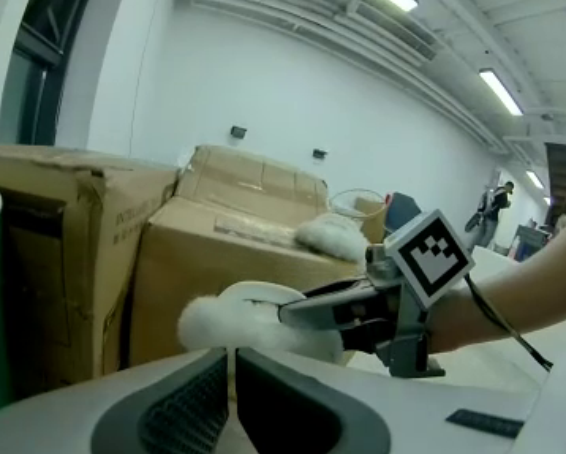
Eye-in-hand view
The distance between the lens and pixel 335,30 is 2.29 meters.
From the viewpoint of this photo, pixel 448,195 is 4.12 meters away.
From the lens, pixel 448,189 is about 4.08 meters away.
